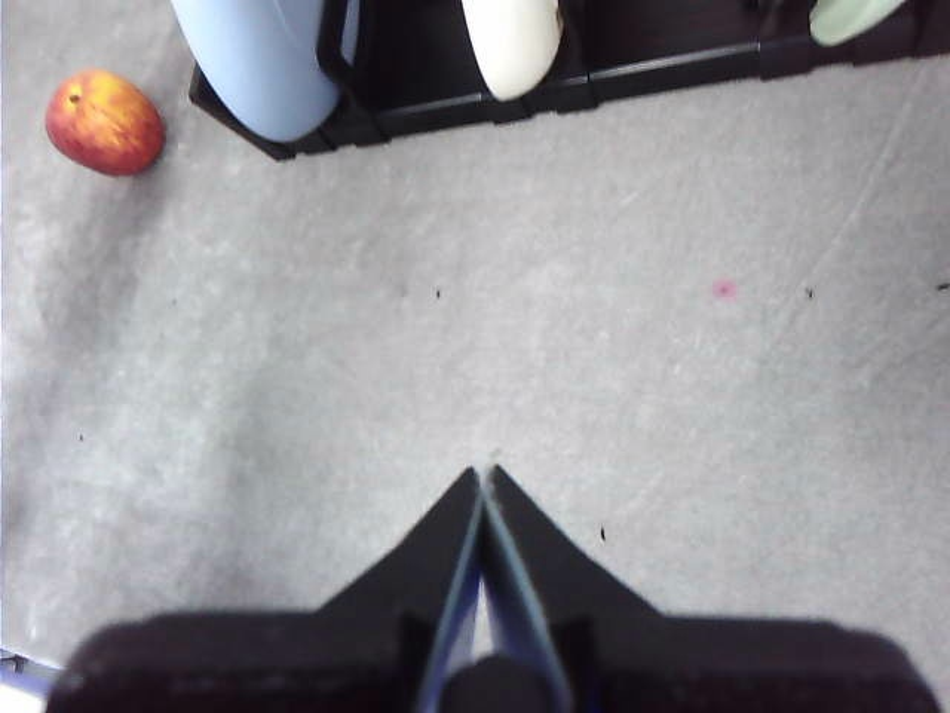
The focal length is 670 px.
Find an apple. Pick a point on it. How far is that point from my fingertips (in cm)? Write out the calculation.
Where the fingertips would meet: pixel (486, 483), depth ≈ 13.4 cm
Apple: pixel (104, 124), depth ≈ 48.0 cm
Ahead = object depth - fingertip depth = 48.0 - 13.4 = 34.6 cm
Right of the fingertips ≈ -27.3 cm
Down from the fingertips ≈ -19.1 cm
Distance = sqrt(ahead^2 + right^2 + down^2) = sqrt(34.6^2 + (-27.3)^2 + (-19.1)^2) = 48.0 cm
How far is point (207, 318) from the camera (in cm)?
47.2
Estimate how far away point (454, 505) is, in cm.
11.0
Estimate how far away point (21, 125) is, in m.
0.623
